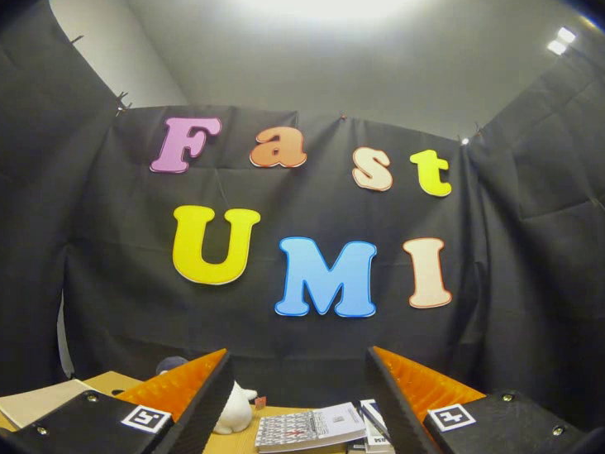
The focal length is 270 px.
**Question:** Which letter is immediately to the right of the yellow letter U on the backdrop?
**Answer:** The blue letter M.

**Question:** Compute the depth of the small white figurine at <236, 413> in camera coordinates. I need it in m. Roughly is fine.
**Answer:** 0.45 metres.

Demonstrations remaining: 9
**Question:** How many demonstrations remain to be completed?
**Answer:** 9 demonstrations.

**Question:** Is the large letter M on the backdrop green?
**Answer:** No, the letter M is blue.

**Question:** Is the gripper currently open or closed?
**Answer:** The gripper is open.

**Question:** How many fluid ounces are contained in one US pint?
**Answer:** 16 US fluid ounces.

